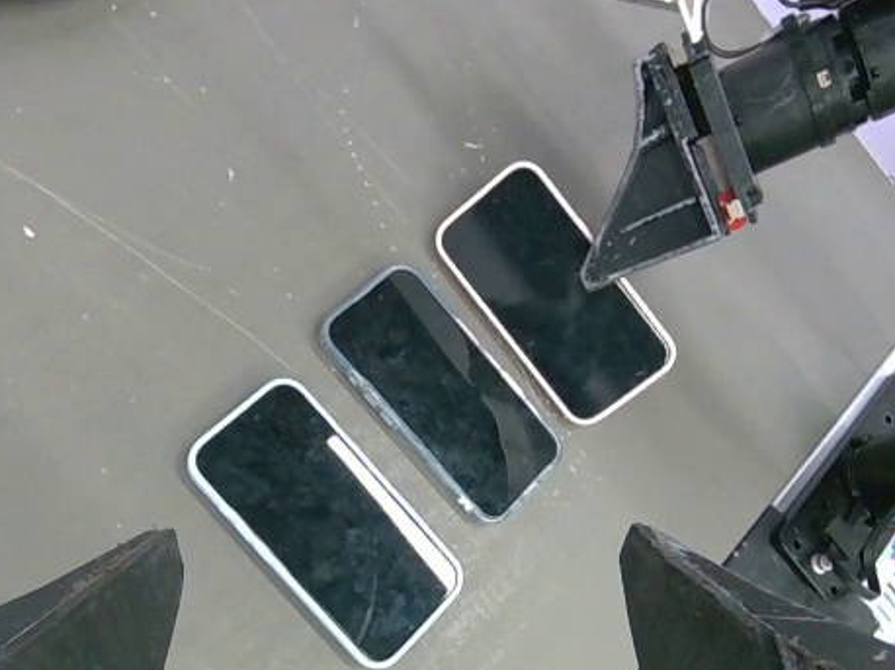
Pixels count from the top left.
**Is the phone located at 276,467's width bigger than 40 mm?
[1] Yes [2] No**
1

